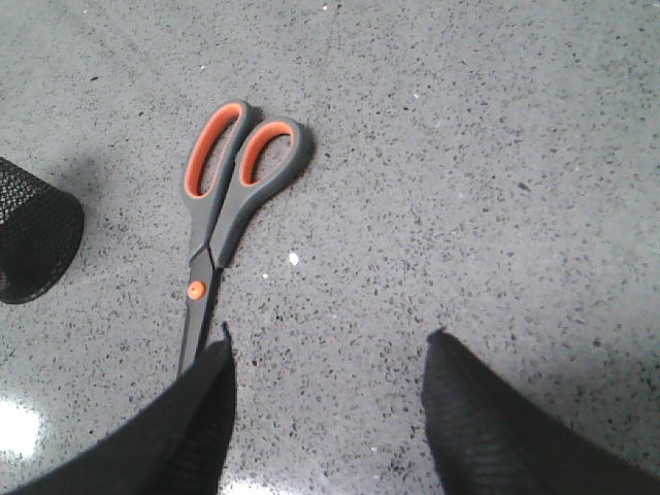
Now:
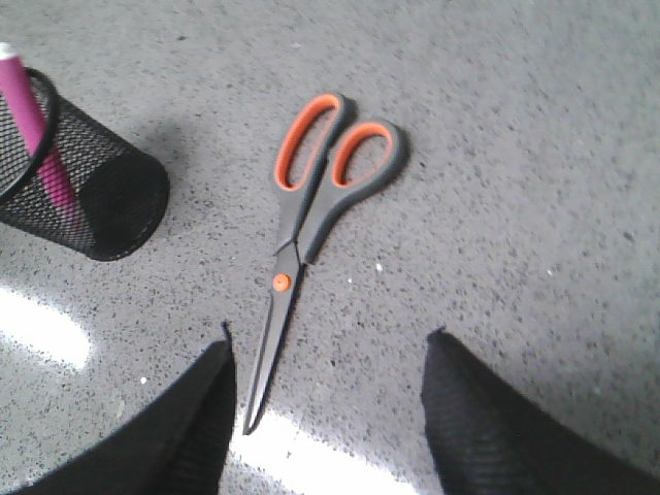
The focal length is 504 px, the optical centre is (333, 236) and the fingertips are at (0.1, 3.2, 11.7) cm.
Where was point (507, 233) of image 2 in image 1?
[411, 204]
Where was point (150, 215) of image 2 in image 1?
[64, 248]
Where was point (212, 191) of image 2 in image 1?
[126, 214]
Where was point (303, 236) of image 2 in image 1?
[215, 240]
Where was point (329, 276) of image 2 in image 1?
[245, 277]
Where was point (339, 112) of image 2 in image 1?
[242, 117]
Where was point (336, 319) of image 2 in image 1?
[255, 317]
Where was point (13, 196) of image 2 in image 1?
out of view
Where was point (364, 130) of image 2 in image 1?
[268, 130]
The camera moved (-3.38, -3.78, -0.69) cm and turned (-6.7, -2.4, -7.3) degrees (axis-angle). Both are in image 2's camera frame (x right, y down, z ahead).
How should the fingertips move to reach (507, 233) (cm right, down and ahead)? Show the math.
Same point in image 1: (411, 204)
Lens distortion: small
Corrected for the turn = (411, 204) rotated by (6.7, 2.4, 7.3) degrees = (441, 156)
Parallax in y = 156 - 233 = -77 px
Pixels from centre = 156 - 236 = -80 px
Depth = (focal length · move down - pixels from centre · move ahead) / parallax = (504 · (-3.78) - (-80) · (-0.69)) / (-77) = (-1905.12 - 55.2) / (-77) = -1960.32 / (-77) = 25.5 cm
Right of the camera = (x - centre x) · depth / focal length = (507 - 333) · 25.5 / 504 = 8.8 cm
Down from the camera = (y - centre y) · depth / focal length = (233 - 236) · 25.5 / 504 = -0.2 cm
Offset = (right, down, depth) - fingertips = (8.8, -0.2, 25.5) - (0.1, 3.2, 11.7) = (8.7, -3.4, 13.8) cm
If I closed now, would that point be between the fingertips? no
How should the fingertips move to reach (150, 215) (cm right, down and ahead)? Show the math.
Same point in image 1: (64, 248)
Lens distortion: small
Corrected for the turn = (64, 248) rotated by (6.7, 2.4, 7.3) degrees = (93, 157)
Parallax in y = 157 - 215 = -58 px
Pixels from centre = 157 - 236 = -79 px
Depth = (focal length · move down - pixels from centre · move ahead) / parallax = (504 · (-3.78) - (-79) · (-0.69)) / (-58) = (-1905.12 - 54.51) / (-58) = -1959.63 / (-58) = 33.8 cm
Right of the camera = (x - centre x) · depth / focal length = (150 - 333) · 33.8 / 504 = -12.3 cm
Down from the camera = (y - centre y) · depth / focal length = (215 - 236) · 33.8 / 504 = -1.4 cm
Offset = (right, down, depth) - fingertips = (-12.3, -1.4, 33.8) - (0.1, 3.2, 11.7) = (-12.4, -4.6, 22.1) cm
If I closed now, would that point be between the fingertips? no
